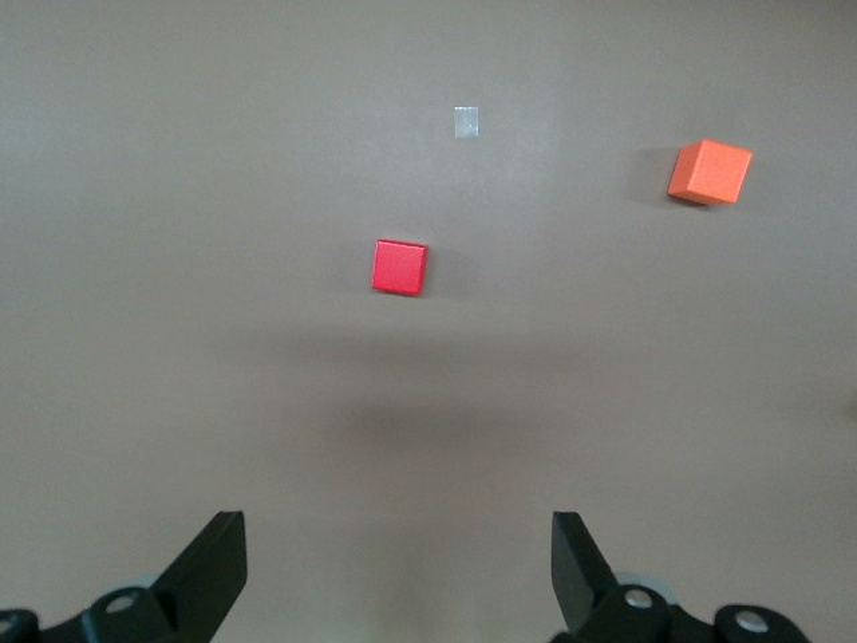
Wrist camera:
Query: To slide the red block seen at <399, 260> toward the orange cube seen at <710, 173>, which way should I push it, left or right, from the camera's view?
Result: right
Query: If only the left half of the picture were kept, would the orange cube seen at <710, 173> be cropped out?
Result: yes
